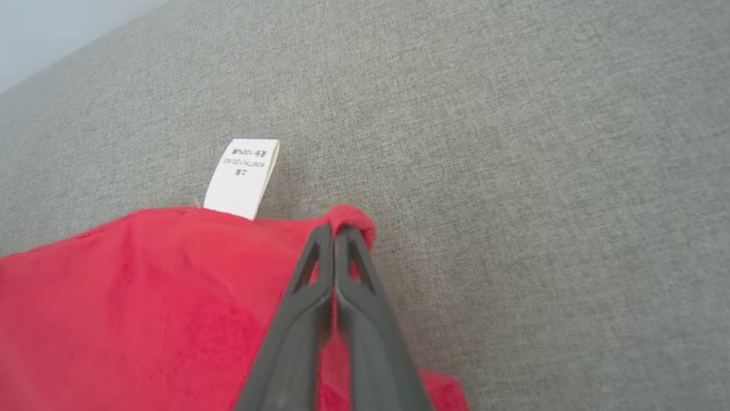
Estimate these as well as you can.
depth from camera for the white care label @ (242,178)
Answer: 14.1cm
The point at (120,405) vs the point at (505,363): how much deeper into the scene is the first?
Answer: 2.2cm
Estimate depth: the point at (718,12).
Answer: 14.3cm
distance from camera to the point at (643,90)?
Answer: 14.0cm
